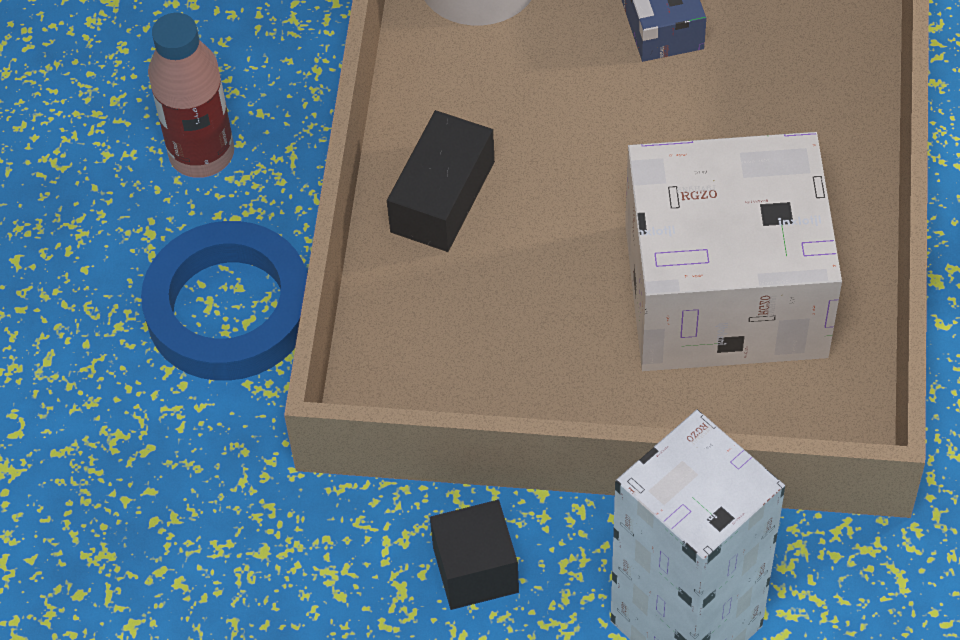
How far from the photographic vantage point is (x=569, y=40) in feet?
5.79

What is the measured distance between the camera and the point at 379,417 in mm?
1523

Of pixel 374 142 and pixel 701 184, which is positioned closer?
pixel 701 184

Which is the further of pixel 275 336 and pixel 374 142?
pixel 374 142

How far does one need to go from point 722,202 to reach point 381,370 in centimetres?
25.5

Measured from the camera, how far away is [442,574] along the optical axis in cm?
152.8

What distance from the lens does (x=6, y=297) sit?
1.67 metres

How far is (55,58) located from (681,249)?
0.52 metres

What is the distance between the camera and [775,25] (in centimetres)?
176.5

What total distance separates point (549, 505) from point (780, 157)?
0.27 m

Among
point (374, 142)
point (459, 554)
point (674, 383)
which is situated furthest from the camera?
point (374, 142)

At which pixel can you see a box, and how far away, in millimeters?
[731,251], 1549 millimeters

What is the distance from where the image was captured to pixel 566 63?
5.752ft

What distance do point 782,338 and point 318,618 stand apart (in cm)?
35.4

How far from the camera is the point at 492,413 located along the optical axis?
160.4cm

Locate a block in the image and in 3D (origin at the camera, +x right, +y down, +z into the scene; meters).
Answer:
(474, 554), at (-0.003, 0.146, 1.504)

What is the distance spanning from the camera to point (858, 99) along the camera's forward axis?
1.73m

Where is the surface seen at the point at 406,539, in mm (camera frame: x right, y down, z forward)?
(-47, 141, 1561)

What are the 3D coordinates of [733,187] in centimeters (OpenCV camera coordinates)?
(16.5, -8.6, 157.5)
